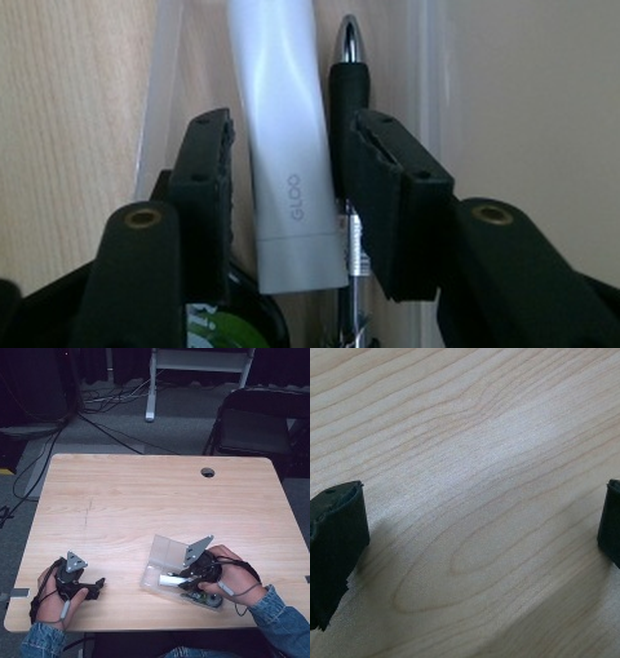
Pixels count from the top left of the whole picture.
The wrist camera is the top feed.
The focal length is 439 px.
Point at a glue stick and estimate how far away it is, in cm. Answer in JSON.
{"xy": [282, 121], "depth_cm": 9.8}
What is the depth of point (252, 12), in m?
0.12
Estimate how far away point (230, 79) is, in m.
0.14
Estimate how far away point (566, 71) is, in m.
0.13
